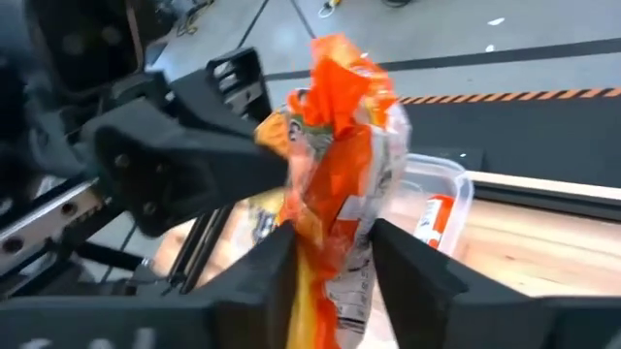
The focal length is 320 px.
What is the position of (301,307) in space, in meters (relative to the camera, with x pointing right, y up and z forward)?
(-0.002, -0.042, 0.102)

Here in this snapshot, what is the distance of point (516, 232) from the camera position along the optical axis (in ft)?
1.237

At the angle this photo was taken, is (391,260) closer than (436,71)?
Yes

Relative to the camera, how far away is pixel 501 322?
4.7 cm

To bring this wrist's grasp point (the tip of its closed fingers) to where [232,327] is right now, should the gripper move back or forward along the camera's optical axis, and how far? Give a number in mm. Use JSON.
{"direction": "back", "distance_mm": 68}

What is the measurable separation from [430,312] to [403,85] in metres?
1.836

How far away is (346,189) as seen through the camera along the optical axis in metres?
0.094

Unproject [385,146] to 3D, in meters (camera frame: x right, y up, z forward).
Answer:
(0.023, 0.009, 0.092)

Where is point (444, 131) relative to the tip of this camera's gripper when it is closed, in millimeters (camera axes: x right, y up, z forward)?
(204, 90, 386)

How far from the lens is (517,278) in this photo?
0.355 meters

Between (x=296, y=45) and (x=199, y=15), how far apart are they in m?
2.442

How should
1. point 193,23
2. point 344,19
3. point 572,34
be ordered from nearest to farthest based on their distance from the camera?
point 572,34
point 344,19
point 193,23

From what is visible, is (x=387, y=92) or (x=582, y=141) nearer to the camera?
(x=387, y=92)

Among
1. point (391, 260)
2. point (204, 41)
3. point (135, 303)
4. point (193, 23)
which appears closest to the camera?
point (135, 303)

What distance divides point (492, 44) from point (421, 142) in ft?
4.654

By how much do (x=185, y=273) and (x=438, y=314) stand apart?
0.662m

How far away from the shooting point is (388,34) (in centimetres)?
201.3

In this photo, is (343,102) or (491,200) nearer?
(343,102)

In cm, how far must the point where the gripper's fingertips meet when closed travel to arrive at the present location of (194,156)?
7.1

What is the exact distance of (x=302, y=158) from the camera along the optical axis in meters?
0.096

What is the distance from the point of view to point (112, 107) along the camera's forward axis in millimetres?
151

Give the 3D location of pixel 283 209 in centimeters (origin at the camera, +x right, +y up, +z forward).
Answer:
(-0.9, -1.2, 11.2)

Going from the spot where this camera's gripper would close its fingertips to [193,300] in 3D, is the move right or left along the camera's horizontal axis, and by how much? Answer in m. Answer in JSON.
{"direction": "left", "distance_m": 0.024}

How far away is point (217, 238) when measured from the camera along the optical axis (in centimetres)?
65.4

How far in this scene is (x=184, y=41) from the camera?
13.333 feet

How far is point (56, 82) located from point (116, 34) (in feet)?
0.115

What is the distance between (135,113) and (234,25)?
12.118 feet
